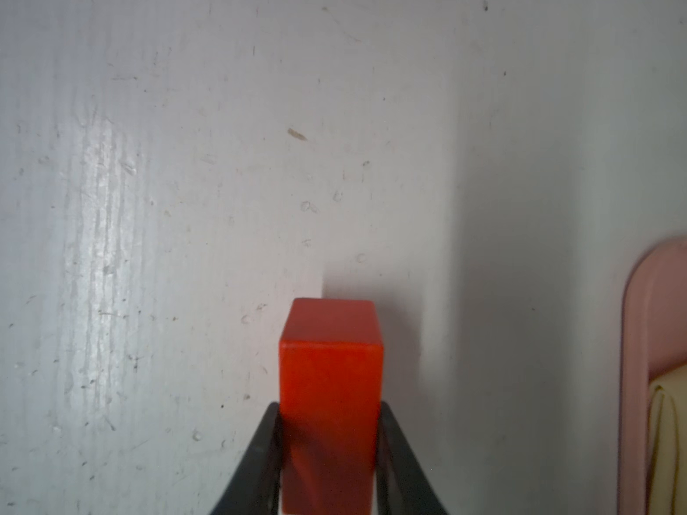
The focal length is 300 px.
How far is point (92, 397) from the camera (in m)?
0.117
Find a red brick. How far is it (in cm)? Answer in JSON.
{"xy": [330, 380], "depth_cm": 8.2}
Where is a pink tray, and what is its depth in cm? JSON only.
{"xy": [638, 354], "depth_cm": 14.1}
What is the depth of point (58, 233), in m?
0.114
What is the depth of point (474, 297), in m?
0.139
